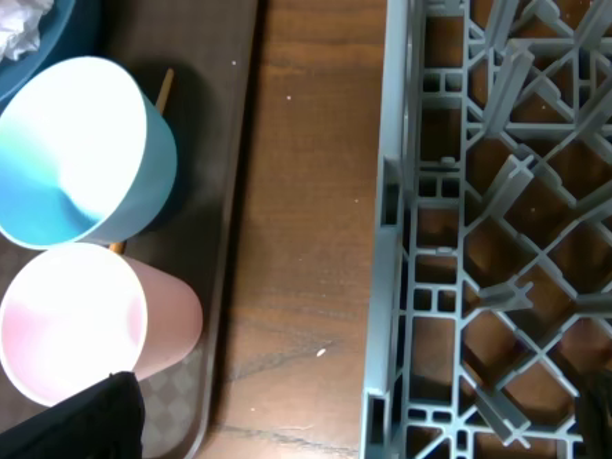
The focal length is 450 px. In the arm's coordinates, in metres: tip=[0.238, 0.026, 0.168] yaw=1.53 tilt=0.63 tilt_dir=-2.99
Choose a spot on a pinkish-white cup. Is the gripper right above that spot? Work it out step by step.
Pinkish-white cup: pixel (99, 317)
Going straight down, the gripper lands at: (382, 375)
Error right in the image ≈ -0.169 m
Error up in the image ≈ 0.023 m
Image right, in the arm's axes = (cos(yaw), sin(yaw)) = (cos(1.53), sin(1.53)) = (0.041, 0.999)
Image up, in the arm's axes = (-sin(yaw), cos(yaw)) = (-0.999, 0.041)
Move = error right · image right + error up · image up = -0.169 · (0.041, 0.999) + 0.023 · (-0.999, 0.041) = (-0.030, -0.168) m
Target = tip + move = (0.238, 0.026) + (-0.030, -0.168) = (0.208, -0.142) m
Distance to move = √((-0.030)² + (-0.168)²) = 0.171 m
Lined up (within 0.02 m)? 0.171 ≥ 0.02, so no
